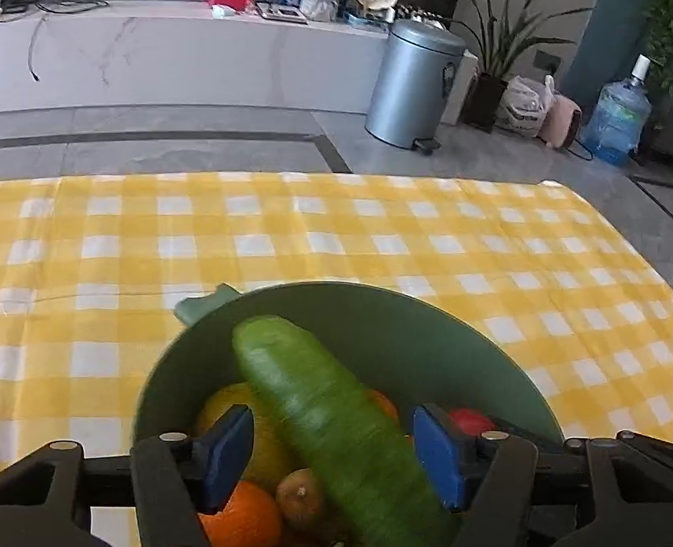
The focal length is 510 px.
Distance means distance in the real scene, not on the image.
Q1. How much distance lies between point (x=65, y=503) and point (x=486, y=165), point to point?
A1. They're about 1.80 m apart.

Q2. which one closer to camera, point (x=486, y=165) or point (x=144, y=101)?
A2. The nearer one is point (x=144, y=101).

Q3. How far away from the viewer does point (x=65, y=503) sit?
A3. It's roughly 0.07 m from the lens.

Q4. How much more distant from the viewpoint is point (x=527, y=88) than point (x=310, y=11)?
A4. Around 0.39 m, I think.

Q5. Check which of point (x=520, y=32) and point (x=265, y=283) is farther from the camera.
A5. Point (x=520, y=32) is the farther one.

